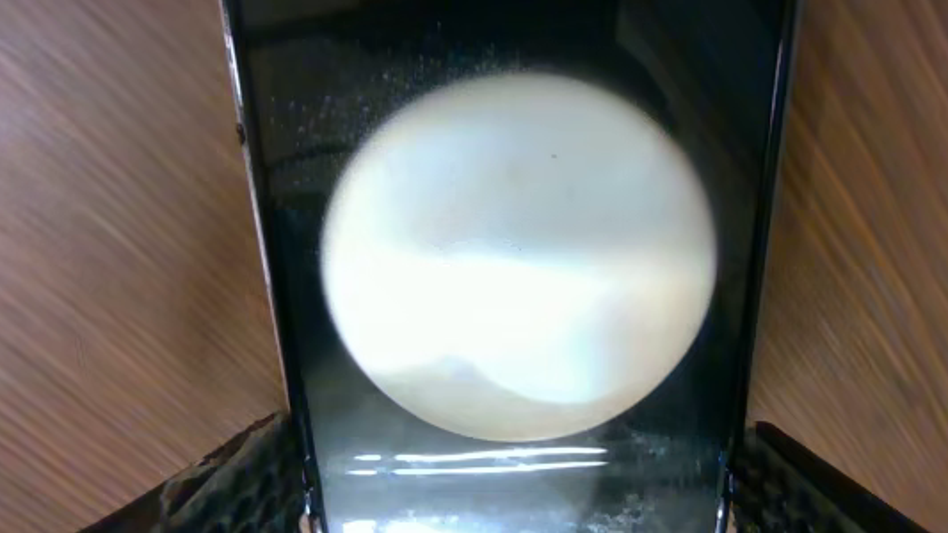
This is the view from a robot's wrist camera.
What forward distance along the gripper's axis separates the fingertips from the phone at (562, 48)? 6 mm from the fingertips.
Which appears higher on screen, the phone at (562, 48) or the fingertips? The phone at (562, 48) is higher in the camera image.
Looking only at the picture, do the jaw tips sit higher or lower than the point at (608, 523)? In the picture, the jaw tips appear higher than the point at (608, 523).
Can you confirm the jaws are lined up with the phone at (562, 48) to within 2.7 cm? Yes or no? no
